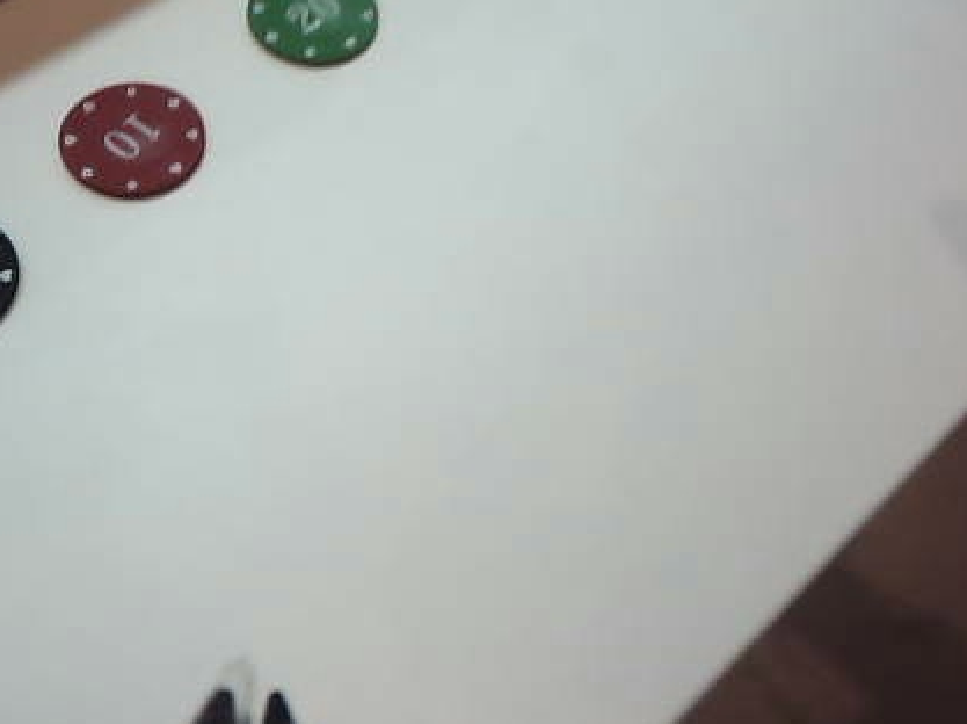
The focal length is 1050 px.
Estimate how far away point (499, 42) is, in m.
0.308
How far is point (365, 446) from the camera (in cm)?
23.8
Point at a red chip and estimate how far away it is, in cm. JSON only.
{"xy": [133, 135], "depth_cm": 28.0}
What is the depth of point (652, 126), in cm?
29.4
